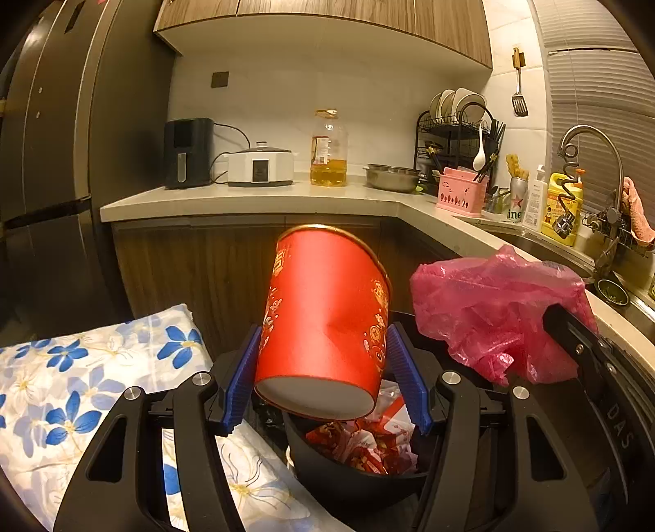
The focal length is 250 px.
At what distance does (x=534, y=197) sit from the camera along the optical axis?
631 millimetres

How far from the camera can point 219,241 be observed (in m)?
0.699

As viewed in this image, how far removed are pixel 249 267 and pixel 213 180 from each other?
0.568 metres

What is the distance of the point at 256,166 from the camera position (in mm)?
832

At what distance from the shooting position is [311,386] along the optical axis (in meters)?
0.085

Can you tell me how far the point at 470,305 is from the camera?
12.4 centimetres

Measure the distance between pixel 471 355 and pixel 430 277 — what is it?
2.09 inches

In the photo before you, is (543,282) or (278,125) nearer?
(543,282)

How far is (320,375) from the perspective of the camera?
0.263 ft

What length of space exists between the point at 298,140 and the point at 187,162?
0.532m

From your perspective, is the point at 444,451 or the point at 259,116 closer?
the point at 444,451

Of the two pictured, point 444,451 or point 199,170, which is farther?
point 199,170

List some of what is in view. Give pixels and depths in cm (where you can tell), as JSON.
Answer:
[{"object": "flowered tablecloth", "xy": [73, 376]}, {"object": "red paper cup", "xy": [323, 323], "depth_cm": 9.4}, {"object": "black trash bin", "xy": [348, 479], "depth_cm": 13.6}]

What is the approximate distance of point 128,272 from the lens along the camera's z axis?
2.227ft

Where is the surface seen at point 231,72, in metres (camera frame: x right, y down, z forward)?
(-0.460, -0.954, 0.897)

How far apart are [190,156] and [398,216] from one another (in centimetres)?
81.3

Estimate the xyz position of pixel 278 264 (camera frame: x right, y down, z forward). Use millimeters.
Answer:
(-23, -2, 125)

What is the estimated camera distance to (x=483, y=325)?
0.122m
